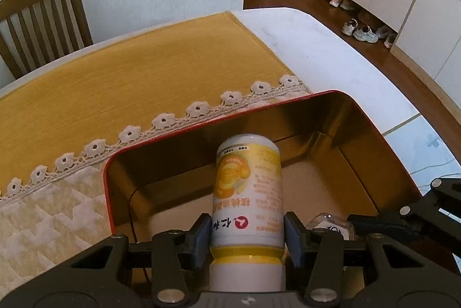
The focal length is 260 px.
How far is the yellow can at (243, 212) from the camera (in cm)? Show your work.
Physical size ~ 4.0 cm
Endpoints: (212, 212), (283, 213)
Apparent size = sqrt((283 - 212)**2 + (213 - 212)**2) = 71 px
Depth = focal length * physical size / apparent size = 260 * 4.0 / 71 = 14.6 cm
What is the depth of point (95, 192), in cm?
19.4
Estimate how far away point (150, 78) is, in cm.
26.6
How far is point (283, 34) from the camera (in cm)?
33.5
